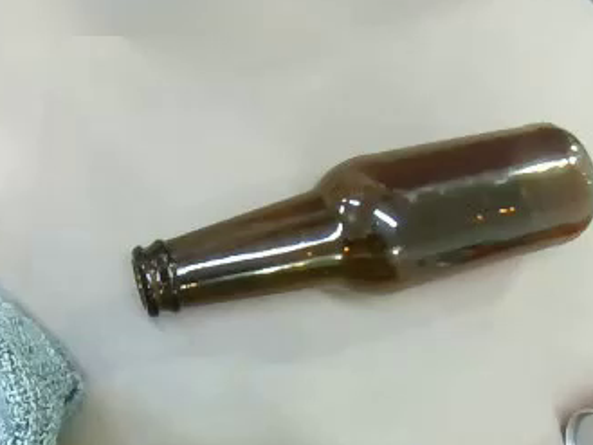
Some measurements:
- How far from the camera would you say the spot at (530, 254) is?
- 12.1 inches
- How far away from the viewer does the spot at (431, 305) sit?
- 11.2 inches
- So how far away from us is the spot at (321, 345) in this picture?
- 10.5 inches
- At what distance from the camera does the spot at (217, 24) appear?
- 11.4 inches
- How far apart, point to point, are the spot at (530, 254) and the spot at (341, 399)?
- 4.7 inches
- distance from camera to the spot at (53, 247)?
- 9.7 inches
- What is the distance between the camera and the spot at (341, 399)?
- 10.4 inches
